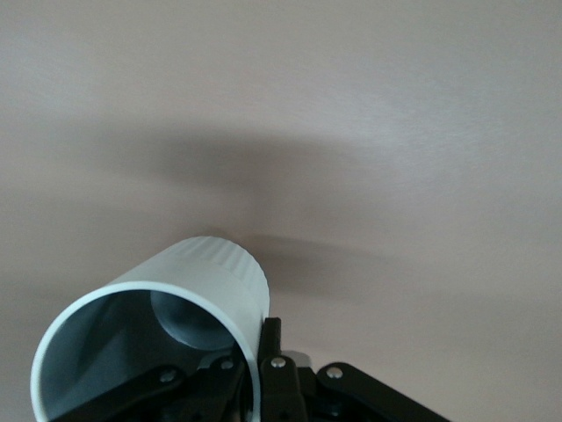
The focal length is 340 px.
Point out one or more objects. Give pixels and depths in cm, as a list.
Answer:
- cup [189, 289]: 11.7 cm

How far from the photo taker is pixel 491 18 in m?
0.193

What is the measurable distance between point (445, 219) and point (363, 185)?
0.058 m

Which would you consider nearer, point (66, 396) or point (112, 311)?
point (66, 396)

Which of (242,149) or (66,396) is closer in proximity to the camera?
(66,396)

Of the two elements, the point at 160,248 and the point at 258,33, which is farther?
the point at 160,248

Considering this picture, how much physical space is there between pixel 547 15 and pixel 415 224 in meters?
0.138

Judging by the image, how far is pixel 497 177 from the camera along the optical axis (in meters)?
0.211

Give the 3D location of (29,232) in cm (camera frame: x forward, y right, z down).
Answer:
(25.0, -18.9, 1.5)

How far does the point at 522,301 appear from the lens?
0.742ft

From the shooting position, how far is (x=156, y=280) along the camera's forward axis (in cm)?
11.7

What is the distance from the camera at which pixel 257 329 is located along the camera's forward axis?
138 millimetres

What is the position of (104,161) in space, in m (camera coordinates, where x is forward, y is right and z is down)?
(0.233, -0.124, -0.035)

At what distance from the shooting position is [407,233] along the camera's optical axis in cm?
22.4

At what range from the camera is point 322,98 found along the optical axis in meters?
0.211

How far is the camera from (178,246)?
186 millimetres

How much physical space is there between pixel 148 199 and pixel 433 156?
7.52 inches

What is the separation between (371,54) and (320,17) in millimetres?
38
